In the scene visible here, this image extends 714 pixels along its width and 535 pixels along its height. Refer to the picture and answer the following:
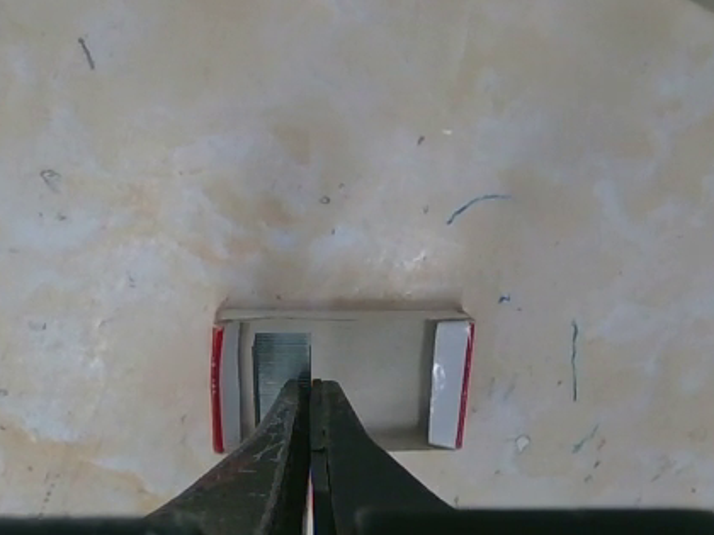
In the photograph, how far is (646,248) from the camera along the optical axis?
0.617 feet

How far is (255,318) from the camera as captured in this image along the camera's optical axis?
0.176 meters

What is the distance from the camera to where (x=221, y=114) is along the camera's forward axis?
0.540 ft

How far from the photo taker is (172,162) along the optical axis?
165 millimetres

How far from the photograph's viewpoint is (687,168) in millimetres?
185

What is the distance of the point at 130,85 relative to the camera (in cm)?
16.0

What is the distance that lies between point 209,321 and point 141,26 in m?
0.074

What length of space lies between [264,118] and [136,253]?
47mm

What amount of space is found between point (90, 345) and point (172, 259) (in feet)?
0.105

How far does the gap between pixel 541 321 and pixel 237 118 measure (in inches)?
3.91

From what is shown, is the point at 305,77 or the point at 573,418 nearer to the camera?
the point at 305,77

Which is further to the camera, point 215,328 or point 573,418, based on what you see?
point 573,418

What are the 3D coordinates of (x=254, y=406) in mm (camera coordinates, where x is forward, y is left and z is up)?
(173, 27, -37)

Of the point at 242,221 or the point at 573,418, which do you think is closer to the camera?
the point at 242,221

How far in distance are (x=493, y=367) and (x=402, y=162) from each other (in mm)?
64

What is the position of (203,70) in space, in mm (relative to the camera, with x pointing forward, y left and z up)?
(162, 37, 48)

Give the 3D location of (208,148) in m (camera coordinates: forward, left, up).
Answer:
(0.166, 0.037, 0.029)

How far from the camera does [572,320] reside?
0.622 feet

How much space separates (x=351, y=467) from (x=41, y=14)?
12.9 cm

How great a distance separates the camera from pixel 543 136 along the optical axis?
177mm

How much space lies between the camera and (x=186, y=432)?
0.181 meters
